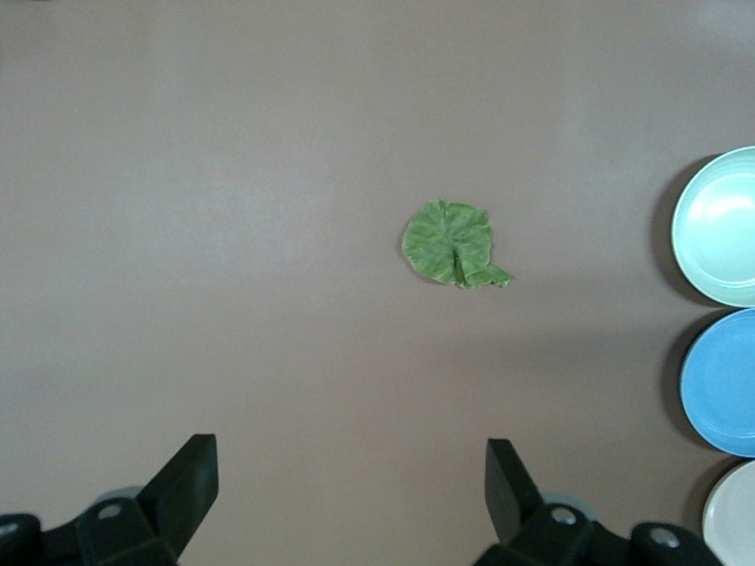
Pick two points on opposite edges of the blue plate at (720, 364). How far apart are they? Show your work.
Actual size ≈ 16.5 cm
Edges: (717, 321), (717, 447)
Size in pixels = 447 − 321 = 126 px
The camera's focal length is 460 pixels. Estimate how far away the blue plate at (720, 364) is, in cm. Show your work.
Distance from the camera = focal length × actual size ÷ size in pixels = 460 × 16.5 ÷ 126 = 60.2 cm
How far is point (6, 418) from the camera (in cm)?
63.7
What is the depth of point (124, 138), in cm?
59.4
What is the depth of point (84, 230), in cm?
60.8
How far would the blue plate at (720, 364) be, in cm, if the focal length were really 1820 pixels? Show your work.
Distance from the camera = focal length × actual size ÷ size in pixels = 1820 × 16.5 ÷ 126 = 238.3 cm
